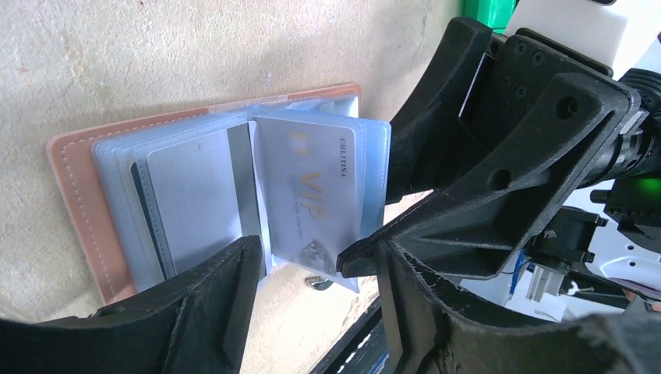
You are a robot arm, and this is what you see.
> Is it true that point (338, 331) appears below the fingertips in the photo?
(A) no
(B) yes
B
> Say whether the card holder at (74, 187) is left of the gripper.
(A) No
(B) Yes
B
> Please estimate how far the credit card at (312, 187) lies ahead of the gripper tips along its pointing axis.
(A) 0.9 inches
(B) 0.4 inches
A
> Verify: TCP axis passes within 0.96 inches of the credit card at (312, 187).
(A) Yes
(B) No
A
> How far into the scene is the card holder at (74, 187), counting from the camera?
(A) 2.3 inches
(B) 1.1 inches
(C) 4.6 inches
C
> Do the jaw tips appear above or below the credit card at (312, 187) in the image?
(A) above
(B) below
B
